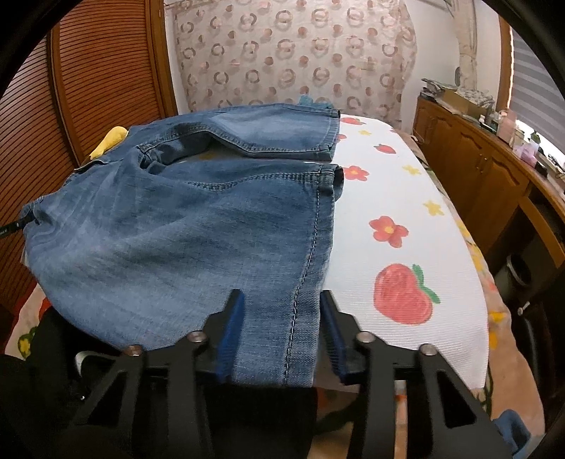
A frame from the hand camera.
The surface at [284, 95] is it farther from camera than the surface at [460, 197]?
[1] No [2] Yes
2
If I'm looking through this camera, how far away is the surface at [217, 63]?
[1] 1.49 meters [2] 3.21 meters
1
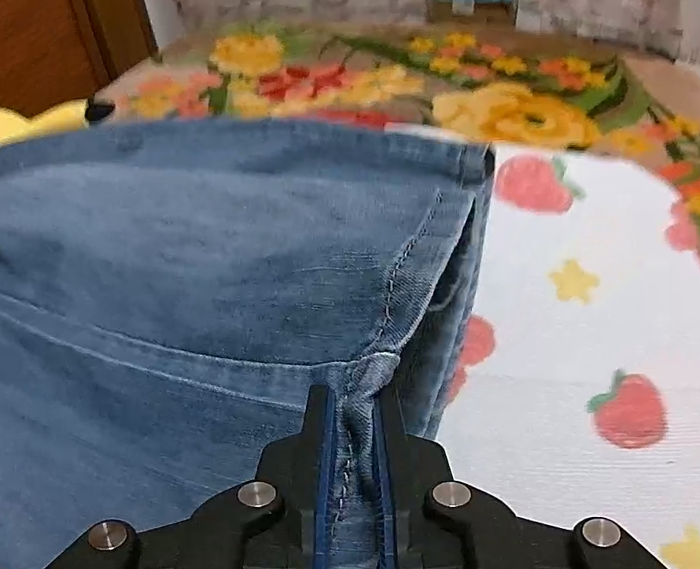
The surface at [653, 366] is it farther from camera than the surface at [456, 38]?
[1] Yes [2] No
2
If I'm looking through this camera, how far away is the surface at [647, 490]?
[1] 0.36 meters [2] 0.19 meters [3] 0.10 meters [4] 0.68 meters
2
